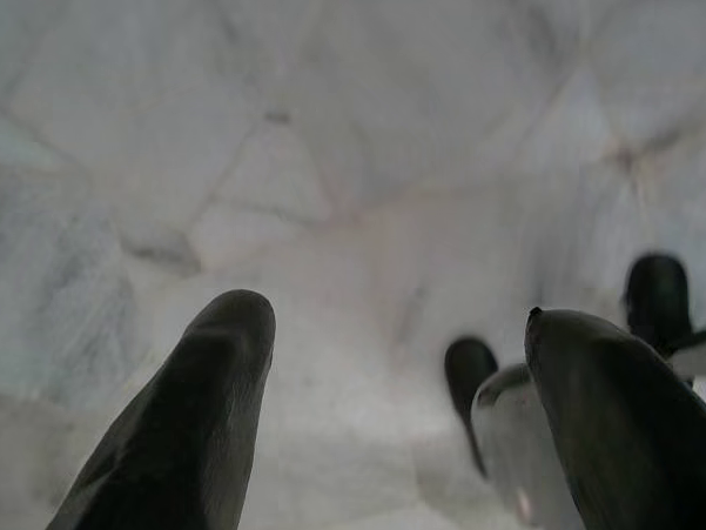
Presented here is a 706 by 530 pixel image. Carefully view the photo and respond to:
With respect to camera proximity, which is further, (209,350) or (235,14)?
(235,14)

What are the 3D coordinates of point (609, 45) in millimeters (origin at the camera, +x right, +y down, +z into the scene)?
(341, -293, 625)

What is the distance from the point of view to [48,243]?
67.6 cm

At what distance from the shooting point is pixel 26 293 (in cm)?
67.9

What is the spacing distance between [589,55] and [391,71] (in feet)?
0.86

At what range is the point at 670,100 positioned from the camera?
621 mm

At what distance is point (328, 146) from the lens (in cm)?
64.8

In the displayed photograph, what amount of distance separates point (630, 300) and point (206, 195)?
1.920ft

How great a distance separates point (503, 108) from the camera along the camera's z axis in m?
0.63

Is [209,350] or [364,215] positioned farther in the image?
[364,215]

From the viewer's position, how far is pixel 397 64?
64.0 centimetres

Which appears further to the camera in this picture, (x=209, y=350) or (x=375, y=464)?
(x=375, y=464)

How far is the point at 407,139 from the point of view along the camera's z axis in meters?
0.64

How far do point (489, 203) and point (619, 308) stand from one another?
225 millimetres

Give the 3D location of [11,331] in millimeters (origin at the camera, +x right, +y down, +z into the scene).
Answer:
(-494, 97, 681)

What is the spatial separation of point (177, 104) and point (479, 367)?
0.55 meters

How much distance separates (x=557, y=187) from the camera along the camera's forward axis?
630mm

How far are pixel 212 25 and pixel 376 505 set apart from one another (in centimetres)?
70.6

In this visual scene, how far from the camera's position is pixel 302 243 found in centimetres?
65.3

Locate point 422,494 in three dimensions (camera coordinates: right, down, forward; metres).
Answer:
(0.095, 0.316, 0.647)

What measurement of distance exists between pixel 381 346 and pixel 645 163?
1.409ft
